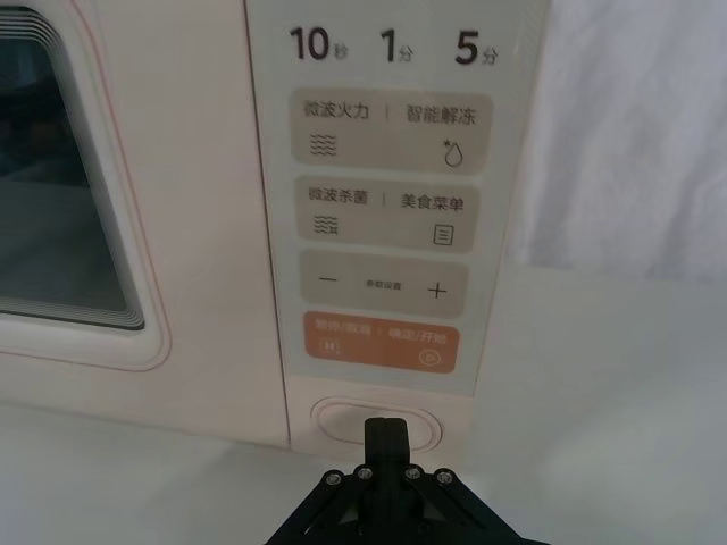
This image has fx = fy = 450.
Say the depth of the button at [342, 419]. Answer in m. Answer: 0.196
How far does the orange key at [381, 344] lie from the point of view of this shot, in m? Answer: 0.169
Where along the depth axis is the spot at [674, 446], counting from the camera, in m? Answer: 0.239
Find the depth of the spot at [175, 25]. Answer in m. Answer: 0.124
How far is the spot at [569, 354] from where the picture was taken, in m? Answer: 0.300
Tell me the distance from the viewpoint to the spot at [277, 513]. Answer in m. Answer: 0.203
From the camera's point of view, is the spot at [250, 189] or the spot at [499, 413] farther away? Answer: spot at [499, 413]
